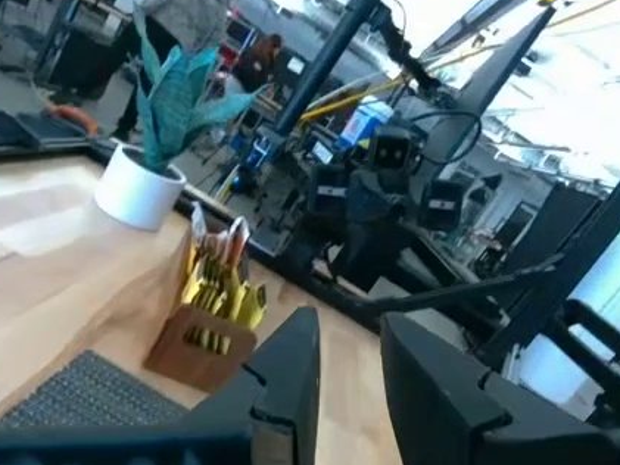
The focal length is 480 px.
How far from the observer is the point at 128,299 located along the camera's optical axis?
37.4 cm

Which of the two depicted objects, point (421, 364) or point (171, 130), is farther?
point (171, 130)

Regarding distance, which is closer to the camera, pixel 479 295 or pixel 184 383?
pixel 184 383

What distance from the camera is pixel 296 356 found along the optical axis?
79mm

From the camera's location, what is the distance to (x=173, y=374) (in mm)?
330

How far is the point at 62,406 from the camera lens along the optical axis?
0.26 metres

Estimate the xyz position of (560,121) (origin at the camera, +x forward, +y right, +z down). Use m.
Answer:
(3.452, 1.815, -0.805)

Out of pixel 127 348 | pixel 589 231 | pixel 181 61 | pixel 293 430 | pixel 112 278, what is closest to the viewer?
pixel 293 430

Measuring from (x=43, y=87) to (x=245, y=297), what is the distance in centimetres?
336.2

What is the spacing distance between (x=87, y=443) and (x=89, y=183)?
20.30 inches

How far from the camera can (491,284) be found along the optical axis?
2.429 feet

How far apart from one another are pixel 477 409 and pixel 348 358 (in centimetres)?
43.5

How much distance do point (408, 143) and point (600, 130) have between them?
11.385 feet

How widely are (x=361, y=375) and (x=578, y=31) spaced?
11.991ft

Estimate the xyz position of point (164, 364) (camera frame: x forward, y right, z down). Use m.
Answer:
(0.332, -0.102, 0.093)

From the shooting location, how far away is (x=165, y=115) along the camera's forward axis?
57.9 cm

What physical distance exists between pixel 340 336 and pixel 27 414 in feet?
1.06

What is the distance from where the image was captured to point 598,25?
3.22 m

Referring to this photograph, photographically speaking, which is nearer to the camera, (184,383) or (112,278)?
(184,383)

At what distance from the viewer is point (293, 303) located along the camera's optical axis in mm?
528

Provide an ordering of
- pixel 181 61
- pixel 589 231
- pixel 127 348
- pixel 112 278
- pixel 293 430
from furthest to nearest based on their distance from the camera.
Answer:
pixel 589 231, pixel 181 61, pixel 112 278, pixel 127 348, pixel 293 430

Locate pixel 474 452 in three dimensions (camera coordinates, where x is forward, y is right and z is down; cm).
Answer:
(6.0, 2.1, 2.8)

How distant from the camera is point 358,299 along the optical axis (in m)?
0.62
